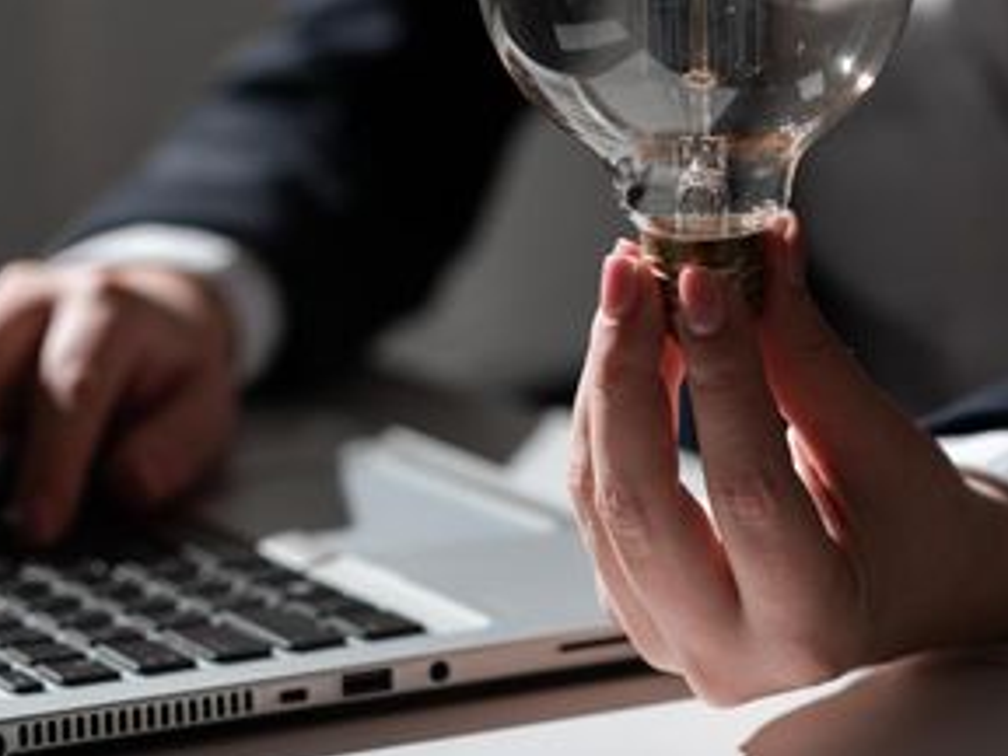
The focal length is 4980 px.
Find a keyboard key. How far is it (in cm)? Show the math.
Position in the image: (288, 628)
Edge pixels: (229, 610), (341, 642)
Size in pixels = √((341 − 229)² + (642 − 610)²) = 116 px
Real size ≈ 2.7 cm
Depth = focal length × real size / size in pixels = 4980 × 2.7 / 116 = 115.9 cm
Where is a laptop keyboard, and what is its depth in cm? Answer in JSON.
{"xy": [64, 593], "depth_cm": 121.5}
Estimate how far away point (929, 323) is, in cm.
164.5
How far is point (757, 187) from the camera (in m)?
1.048
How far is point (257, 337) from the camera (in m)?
1.500
